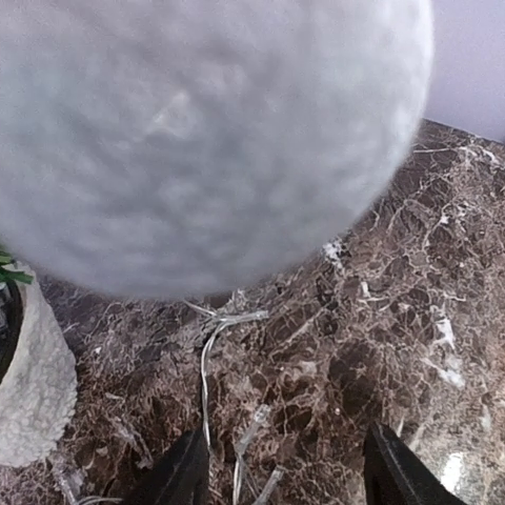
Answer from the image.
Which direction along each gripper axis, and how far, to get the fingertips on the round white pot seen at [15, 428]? Left: 4.6 in, down: 1.1 in and forward: 0.4 in
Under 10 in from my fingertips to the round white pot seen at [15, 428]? Yes
